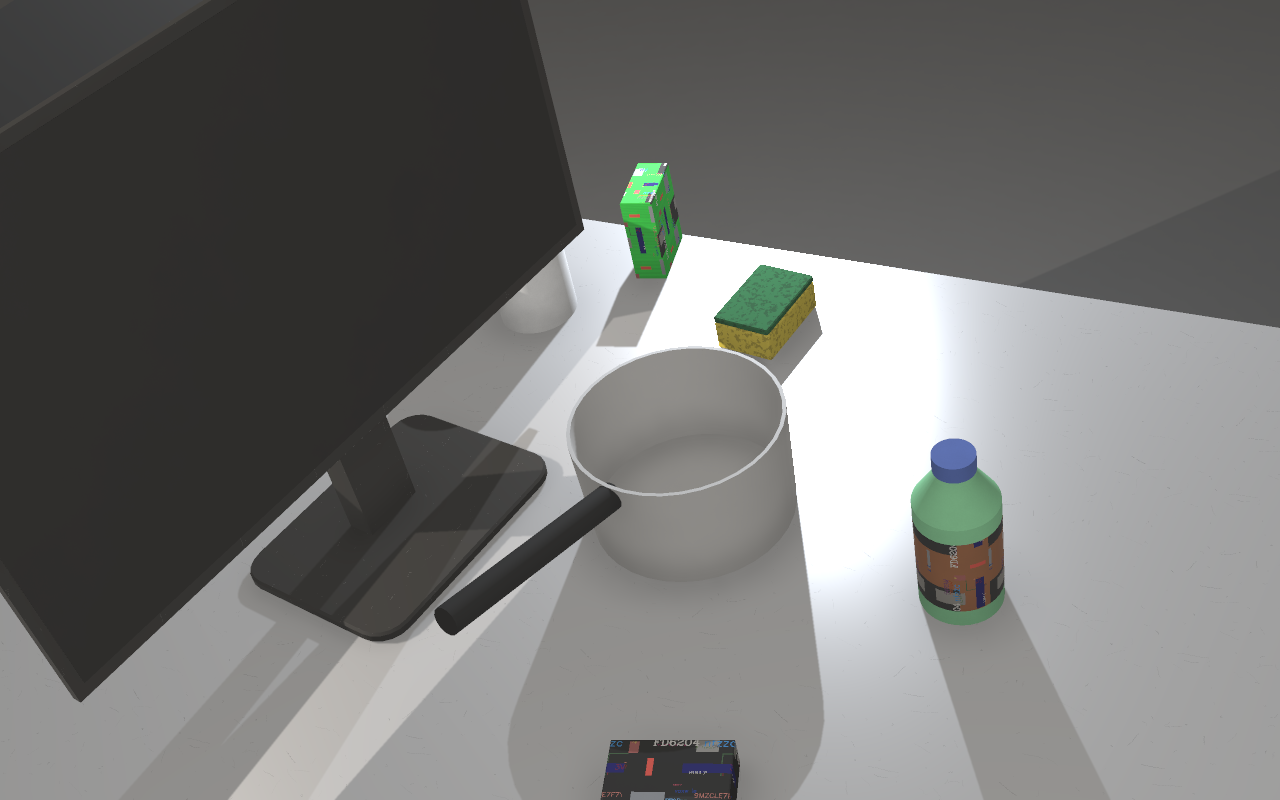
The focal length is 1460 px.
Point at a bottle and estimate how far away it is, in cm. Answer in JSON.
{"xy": [958, 537], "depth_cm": 97.4}
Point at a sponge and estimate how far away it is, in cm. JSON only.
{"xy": [765, 311], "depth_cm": 128.8}
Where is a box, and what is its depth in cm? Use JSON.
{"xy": [651, 220], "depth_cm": 136.9}
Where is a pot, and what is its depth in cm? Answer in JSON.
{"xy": [665, 448], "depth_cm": 122.2}
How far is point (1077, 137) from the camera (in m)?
2.57
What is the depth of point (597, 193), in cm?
271.6
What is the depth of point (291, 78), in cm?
99.2
